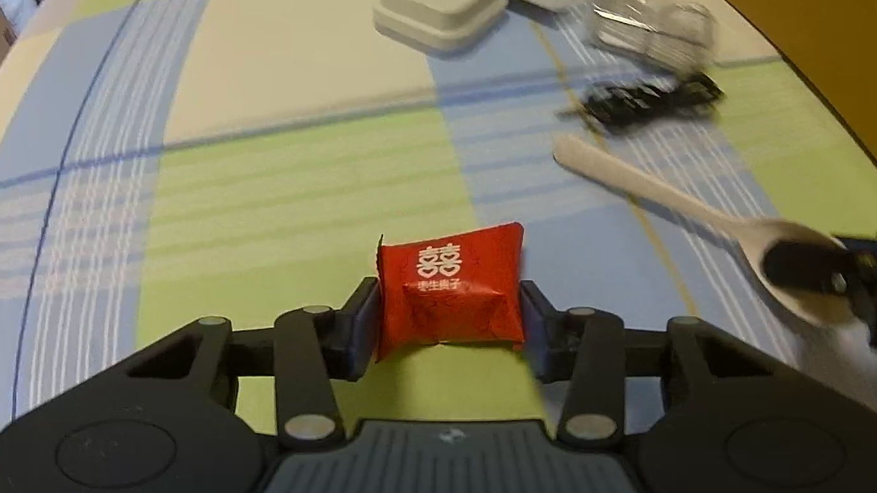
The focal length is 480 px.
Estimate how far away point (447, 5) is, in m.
0.243
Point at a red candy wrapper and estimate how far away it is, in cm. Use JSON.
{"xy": [451, 288], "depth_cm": 14.0}
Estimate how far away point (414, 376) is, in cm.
15.3
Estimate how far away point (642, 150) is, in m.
0.221
